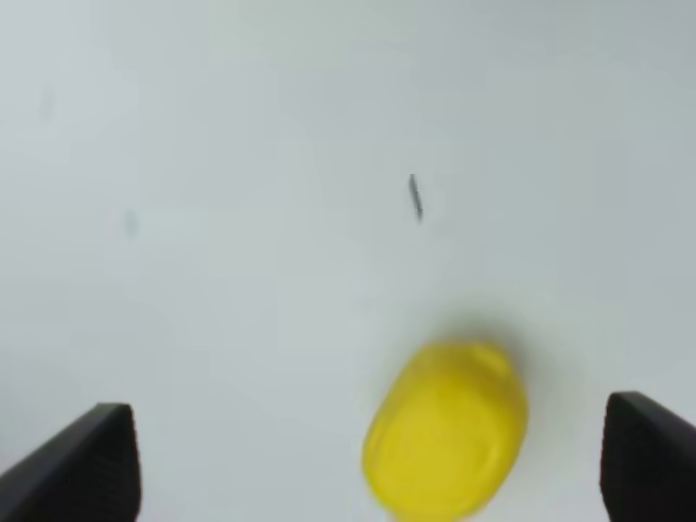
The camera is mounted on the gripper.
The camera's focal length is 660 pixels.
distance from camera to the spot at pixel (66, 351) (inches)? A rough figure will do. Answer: It's about 13 in away.
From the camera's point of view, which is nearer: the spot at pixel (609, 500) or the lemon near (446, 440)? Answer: Closer: the spot at pixel (609, 500)
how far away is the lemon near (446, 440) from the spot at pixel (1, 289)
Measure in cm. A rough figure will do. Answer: Just about 22 cm.
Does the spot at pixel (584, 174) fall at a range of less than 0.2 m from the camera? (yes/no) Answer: no
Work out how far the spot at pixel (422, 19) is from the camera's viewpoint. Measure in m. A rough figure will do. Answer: Estimated at 0.28 m.
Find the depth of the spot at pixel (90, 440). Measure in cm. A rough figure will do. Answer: Close to 10 cm.
